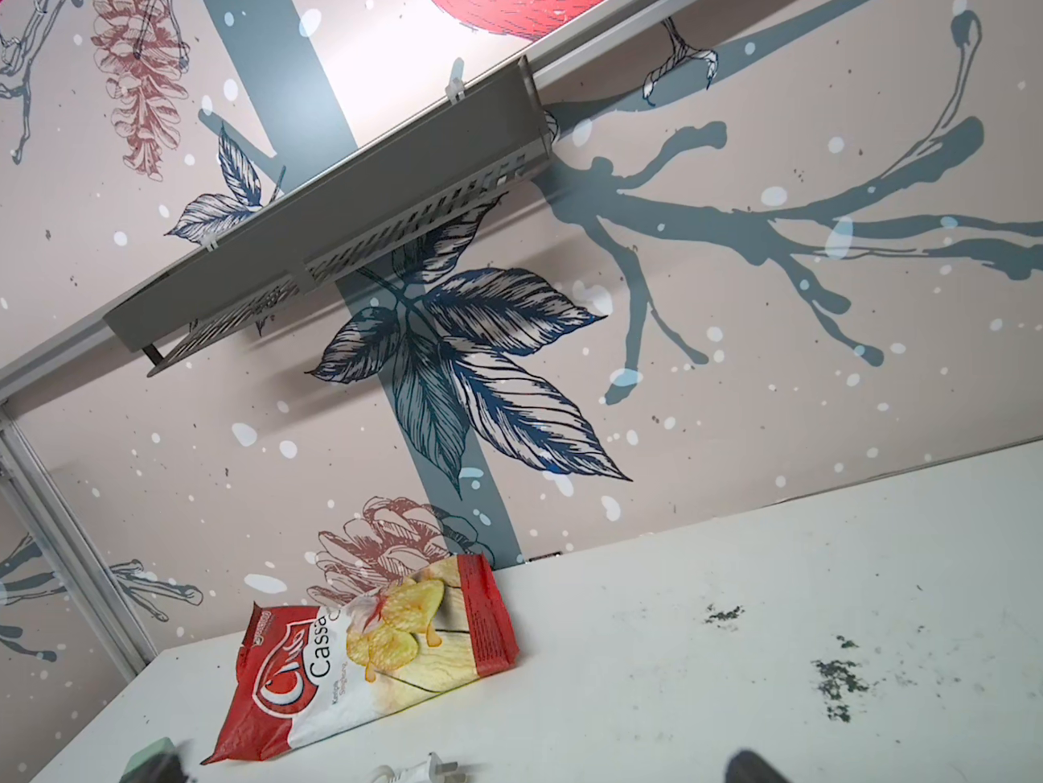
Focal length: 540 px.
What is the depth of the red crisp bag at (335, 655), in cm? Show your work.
True size ≈ 26.1 cm
Edges: (234, 692), (500, 597)
Apparent size = √((500 − 234)² + (692 − 597)²) = 282 px
Distance = focal length × true size ÷ apparent size = 540 × 26.1 ÷ 282 = 50.0 cm
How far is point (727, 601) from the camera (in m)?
0.426
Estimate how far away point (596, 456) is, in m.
0.583
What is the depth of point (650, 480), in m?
0.575
